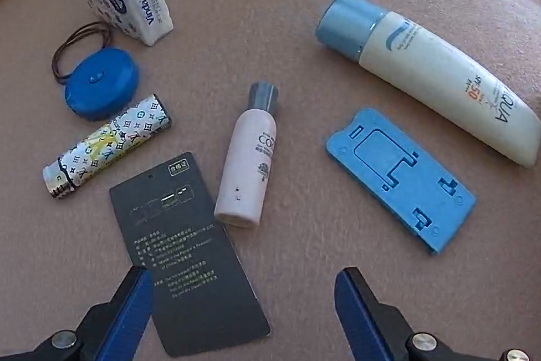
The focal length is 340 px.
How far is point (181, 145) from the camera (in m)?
0.18
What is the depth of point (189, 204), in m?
0.17
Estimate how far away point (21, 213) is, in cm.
17.8
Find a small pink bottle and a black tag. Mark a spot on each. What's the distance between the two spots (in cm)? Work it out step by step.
Small pink bottle: pixel (248, 158), depth ≈ 15.0 cm
Black tag: pixel (205, 301), depth ≈ 14.8 cm
Difference in the image plane ≈ 6.7 cm
Depth difference = 15.0 - 14.8 = 0.2 cm
Distance = sqrt(difference in the image plane^2 + depth difference^2) = sqrt(6.7^2 + 0.2^2) = 6.7 cm
